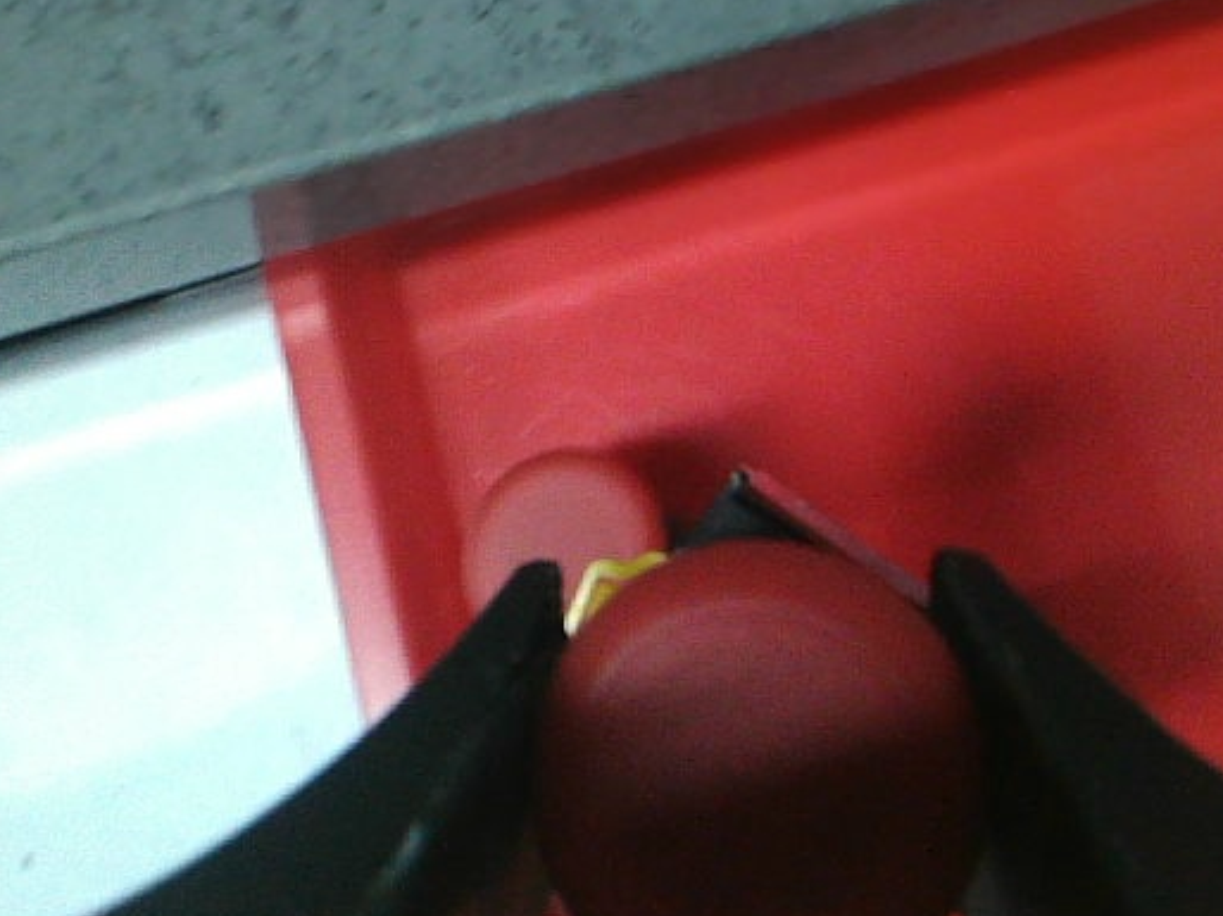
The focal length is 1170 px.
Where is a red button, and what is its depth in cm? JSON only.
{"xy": [757, 726], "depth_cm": 8.7}
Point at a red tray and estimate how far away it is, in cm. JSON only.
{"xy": [1133, 336], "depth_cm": 30.2}
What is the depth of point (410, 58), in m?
0.221
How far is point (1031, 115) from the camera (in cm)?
31.5
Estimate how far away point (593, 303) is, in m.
0.302
